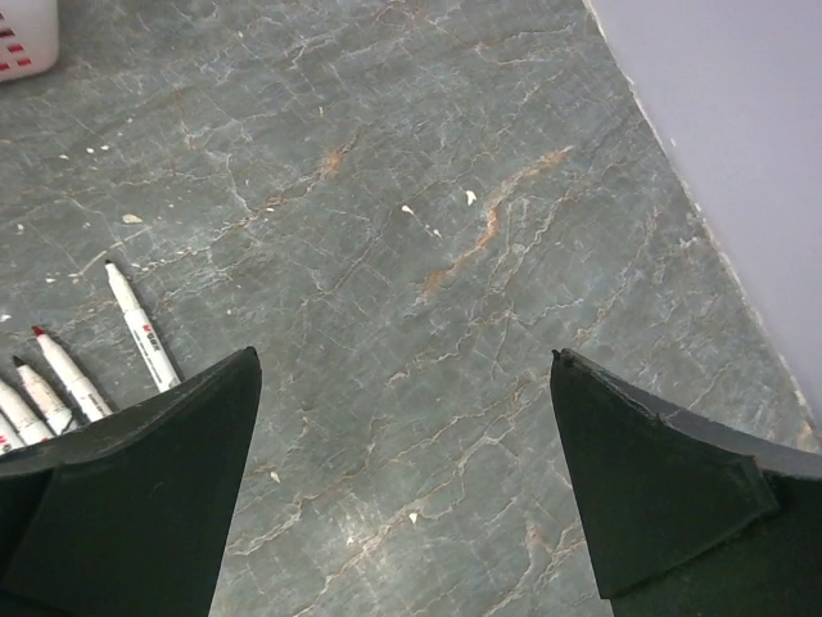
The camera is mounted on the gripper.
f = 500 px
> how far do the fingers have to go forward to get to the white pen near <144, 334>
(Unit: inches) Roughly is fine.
Something like 3 in.
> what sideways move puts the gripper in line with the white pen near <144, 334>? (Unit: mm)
134 mm to the left, roughly.
